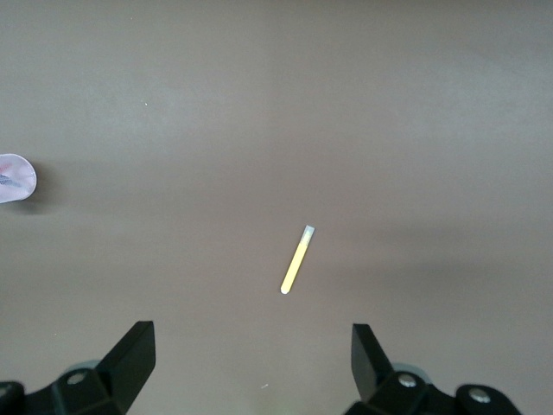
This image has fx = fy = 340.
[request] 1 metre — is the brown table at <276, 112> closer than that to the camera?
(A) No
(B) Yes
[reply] (B)
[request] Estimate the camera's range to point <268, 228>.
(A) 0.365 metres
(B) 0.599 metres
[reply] (B)
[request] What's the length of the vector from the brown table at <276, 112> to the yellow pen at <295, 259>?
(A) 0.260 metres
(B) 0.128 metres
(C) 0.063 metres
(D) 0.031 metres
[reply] (A)
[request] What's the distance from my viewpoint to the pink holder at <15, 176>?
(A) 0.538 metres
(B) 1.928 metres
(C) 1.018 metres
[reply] (A)
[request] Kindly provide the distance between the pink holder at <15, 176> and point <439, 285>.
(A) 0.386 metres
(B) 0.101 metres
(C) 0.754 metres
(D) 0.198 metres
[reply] (C)
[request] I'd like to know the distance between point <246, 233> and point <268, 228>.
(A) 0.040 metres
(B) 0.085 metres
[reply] (A)
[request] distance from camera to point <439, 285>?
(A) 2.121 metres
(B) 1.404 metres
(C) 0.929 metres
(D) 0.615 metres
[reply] (D)
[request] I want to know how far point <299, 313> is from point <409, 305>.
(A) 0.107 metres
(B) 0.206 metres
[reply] (B)
